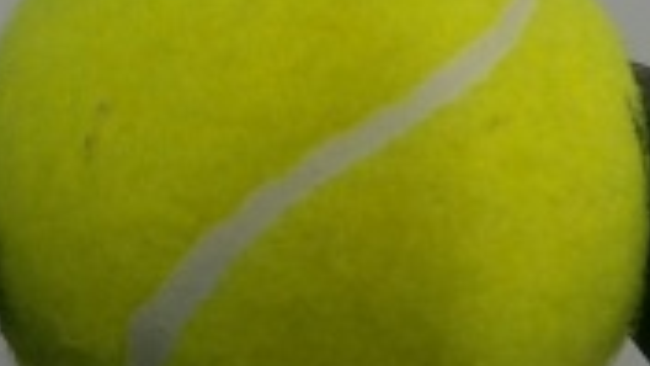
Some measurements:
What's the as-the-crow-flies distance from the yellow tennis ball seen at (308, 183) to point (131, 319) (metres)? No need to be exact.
Approximately 0.02 m.
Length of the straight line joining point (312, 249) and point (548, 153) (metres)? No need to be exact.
About 0.02 m, straight-line.
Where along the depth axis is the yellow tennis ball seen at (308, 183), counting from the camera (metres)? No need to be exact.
Roughly 0.06 m from the viewpoint.
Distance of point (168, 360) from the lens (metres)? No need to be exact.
Looks like 0.07 m.
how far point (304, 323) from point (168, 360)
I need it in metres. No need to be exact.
The distance is about 0.01 m.
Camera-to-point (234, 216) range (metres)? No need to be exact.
Around 0.06 m.
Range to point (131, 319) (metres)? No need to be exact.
About 0.07 m from the camera.
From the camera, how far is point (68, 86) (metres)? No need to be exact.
Roughly 0.07 m from the viewpoint.
